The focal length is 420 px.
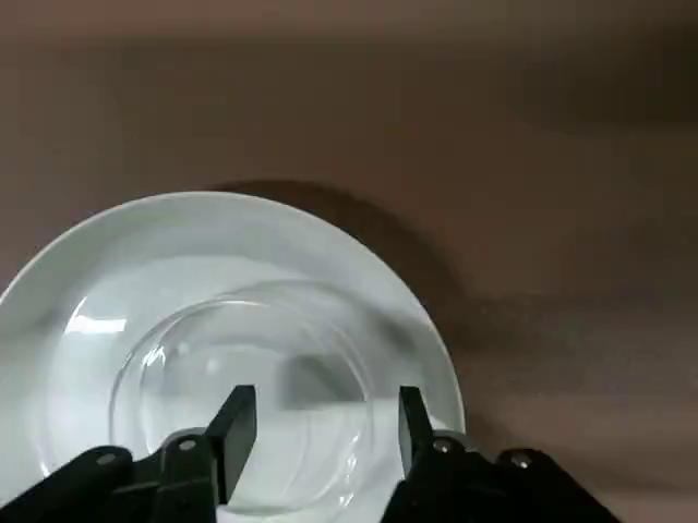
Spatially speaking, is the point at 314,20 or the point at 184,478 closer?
the point at 184,478

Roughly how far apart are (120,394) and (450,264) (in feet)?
0.469

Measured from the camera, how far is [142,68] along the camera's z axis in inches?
6.37

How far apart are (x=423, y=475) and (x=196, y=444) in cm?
5.7

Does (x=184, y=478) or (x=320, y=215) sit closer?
(x=184, y=478)

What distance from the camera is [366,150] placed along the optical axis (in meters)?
0.162

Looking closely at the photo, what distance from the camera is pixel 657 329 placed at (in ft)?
0.543

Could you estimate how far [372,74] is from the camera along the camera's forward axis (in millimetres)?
159

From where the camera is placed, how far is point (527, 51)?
0.514ft

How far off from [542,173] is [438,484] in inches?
4.87

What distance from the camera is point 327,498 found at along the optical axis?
17.2 cm

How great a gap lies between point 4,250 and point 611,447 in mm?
260

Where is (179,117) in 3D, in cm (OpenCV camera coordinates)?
(-6.7, -5.9, 16.3)

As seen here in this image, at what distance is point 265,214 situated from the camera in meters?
0.147

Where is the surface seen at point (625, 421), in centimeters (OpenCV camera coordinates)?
(11.1, 6.2, 17.0)

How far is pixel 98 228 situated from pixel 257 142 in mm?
65

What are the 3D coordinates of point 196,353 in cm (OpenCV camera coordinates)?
(-6.1, 3.4, 16.7)

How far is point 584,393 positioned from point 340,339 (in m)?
0.101

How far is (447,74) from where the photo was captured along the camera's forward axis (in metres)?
0.158

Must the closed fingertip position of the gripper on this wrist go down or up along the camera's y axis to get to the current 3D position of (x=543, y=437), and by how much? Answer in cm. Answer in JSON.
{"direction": "down", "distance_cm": 1.9}

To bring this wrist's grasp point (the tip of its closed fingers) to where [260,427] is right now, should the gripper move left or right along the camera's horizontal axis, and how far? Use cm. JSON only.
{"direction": "left", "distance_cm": 2.8}

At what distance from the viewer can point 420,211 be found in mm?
164

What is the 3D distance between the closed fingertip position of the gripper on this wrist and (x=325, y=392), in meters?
0.011

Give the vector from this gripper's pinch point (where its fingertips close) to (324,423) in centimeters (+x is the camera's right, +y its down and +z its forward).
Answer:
(-0.2, 1.2, 1.2)

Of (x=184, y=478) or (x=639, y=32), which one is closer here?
(x=184, y=478)
